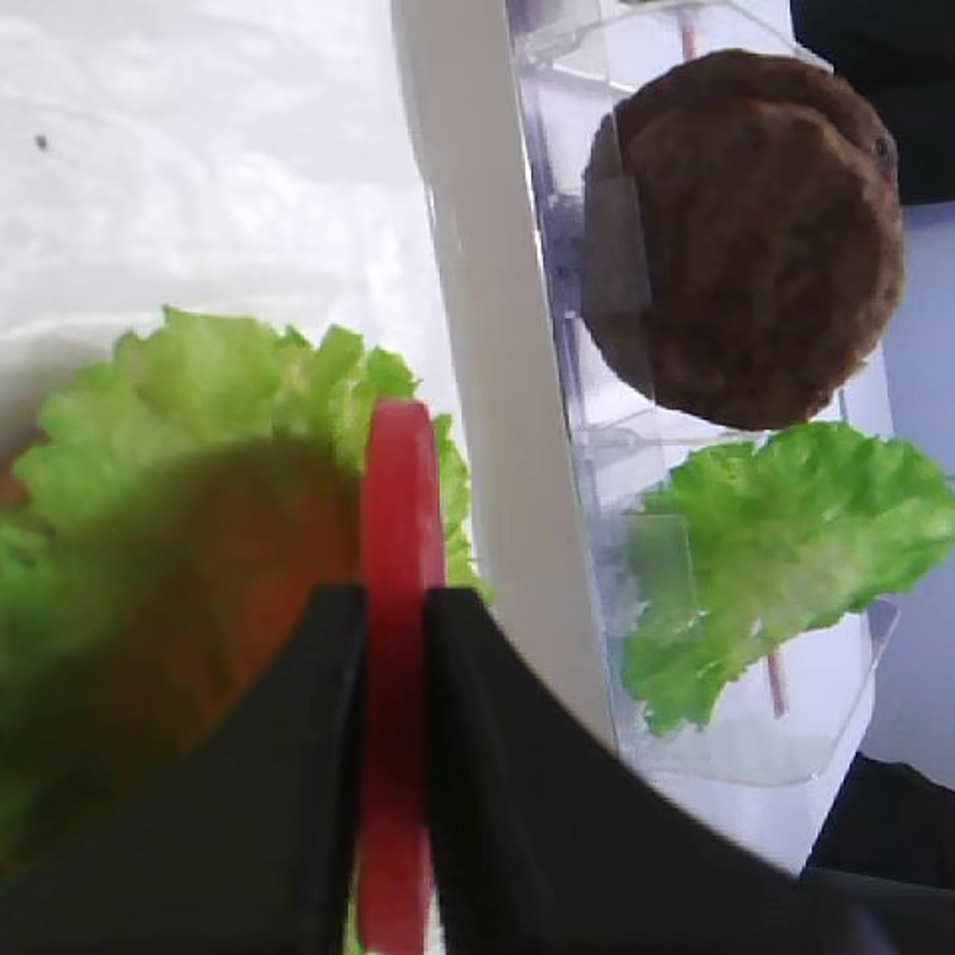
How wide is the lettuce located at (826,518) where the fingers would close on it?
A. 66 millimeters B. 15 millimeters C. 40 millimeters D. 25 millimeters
A. 66 millimeters
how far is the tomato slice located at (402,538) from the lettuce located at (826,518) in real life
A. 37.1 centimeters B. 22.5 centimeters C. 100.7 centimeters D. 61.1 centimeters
B. 22.5 centimeters
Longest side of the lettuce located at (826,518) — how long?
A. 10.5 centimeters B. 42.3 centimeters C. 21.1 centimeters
A. 10.5 centimeters
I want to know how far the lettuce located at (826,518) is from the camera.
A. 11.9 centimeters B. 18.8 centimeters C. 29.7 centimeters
C. 29.7 centimeters
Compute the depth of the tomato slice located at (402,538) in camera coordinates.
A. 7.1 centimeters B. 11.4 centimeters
B. 11.4 centimeters
